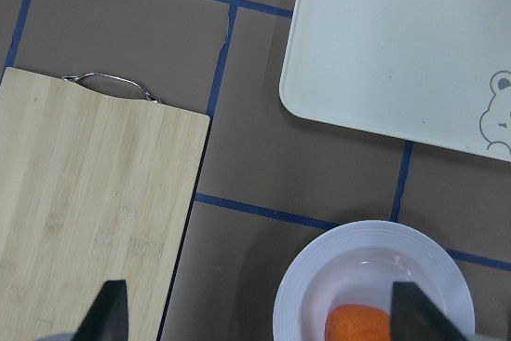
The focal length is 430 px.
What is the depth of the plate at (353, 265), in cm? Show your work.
Actual span ≈ 21.2 cm
Edges: (274, 313), (457, 266)
Span in pixels = √((457 - 274)² + (313 - 266)²) = 189 px
Depth = focal length × actual span / span in pixels = 430 × 21.2 / 189 = 48.2 cm
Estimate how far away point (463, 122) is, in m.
0.522
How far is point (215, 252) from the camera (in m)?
0.501
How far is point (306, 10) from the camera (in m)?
0.521
